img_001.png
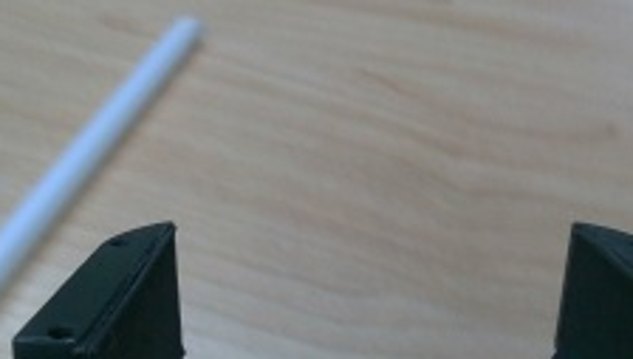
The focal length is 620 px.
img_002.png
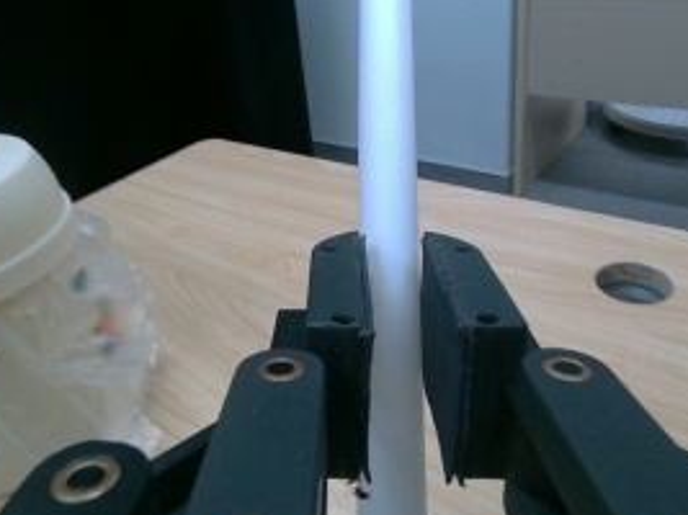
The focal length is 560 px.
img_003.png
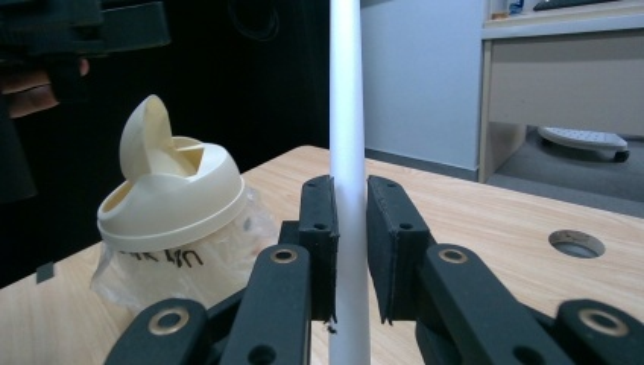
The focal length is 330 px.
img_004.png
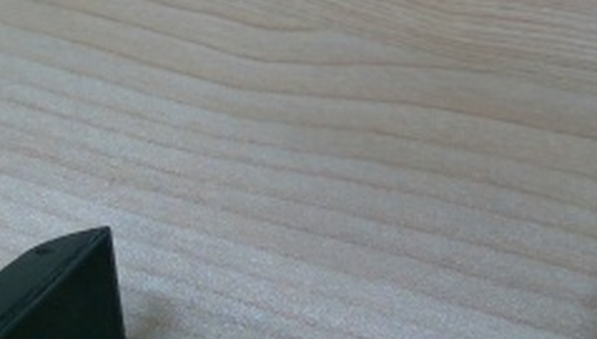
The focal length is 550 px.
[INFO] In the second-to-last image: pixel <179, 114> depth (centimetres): 120.5
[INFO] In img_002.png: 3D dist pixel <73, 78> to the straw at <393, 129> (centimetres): 144.7
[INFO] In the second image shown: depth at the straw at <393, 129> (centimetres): 9.7
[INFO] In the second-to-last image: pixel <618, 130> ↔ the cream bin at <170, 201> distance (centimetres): 150.5
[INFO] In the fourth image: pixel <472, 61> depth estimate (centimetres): 12.3
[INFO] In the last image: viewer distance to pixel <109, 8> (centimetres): 13.9
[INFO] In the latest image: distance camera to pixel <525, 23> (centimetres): 12.8
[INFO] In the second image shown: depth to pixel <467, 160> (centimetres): 171.2
